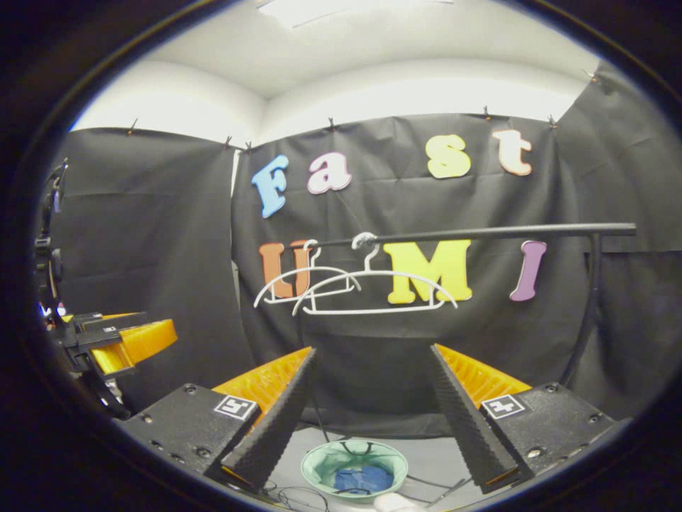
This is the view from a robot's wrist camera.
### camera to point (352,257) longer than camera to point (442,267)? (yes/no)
Yes

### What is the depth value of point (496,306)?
Around 75.6 centimeters

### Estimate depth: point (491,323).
Around 76.3 centimeters

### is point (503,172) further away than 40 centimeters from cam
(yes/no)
Yes

